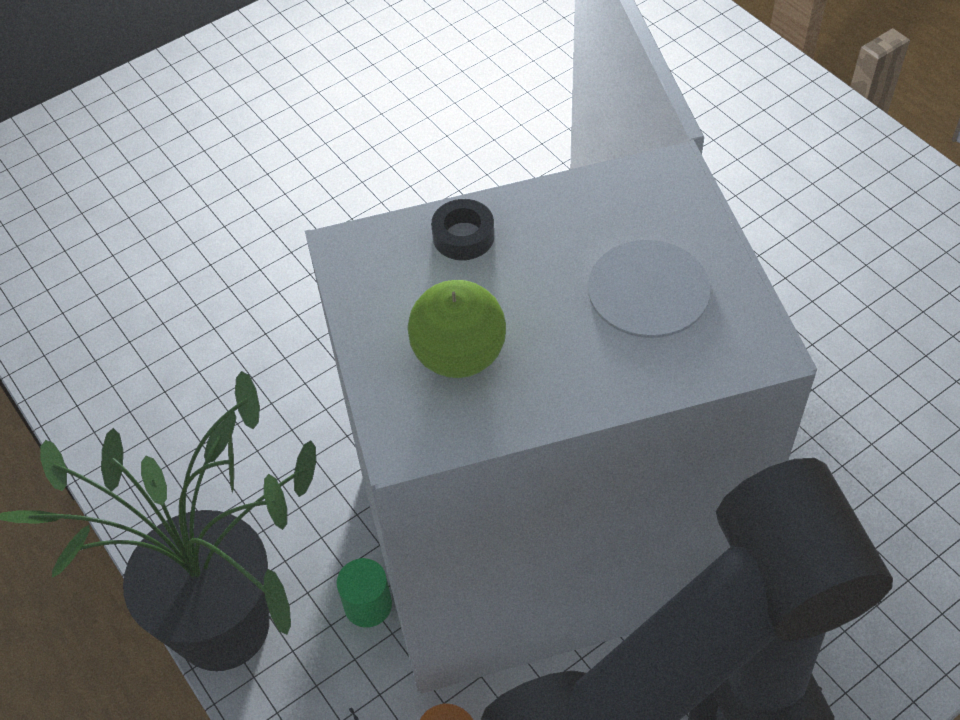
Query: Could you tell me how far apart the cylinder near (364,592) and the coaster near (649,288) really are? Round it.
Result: The distance of the cylinder near (364,592) from the coaster near (649,288) is about 48 cm.
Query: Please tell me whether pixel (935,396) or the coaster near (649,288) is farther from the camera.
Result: Checking pixel (935,396) against the coaster near (649,288), the farther from the camera turns out to be pixel (935,396).
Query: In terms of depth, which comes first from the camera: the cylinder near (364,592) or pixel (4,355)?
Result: Of the cylinder near (364,592) and pixel (4,355), the one in front from the camera's view is the cylinder near (364,592).
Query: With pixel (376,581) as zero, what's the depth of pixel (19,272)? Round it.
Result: Taking pixel (376,581) as the reference, pixel (19,272) is farther away by 35 cm.
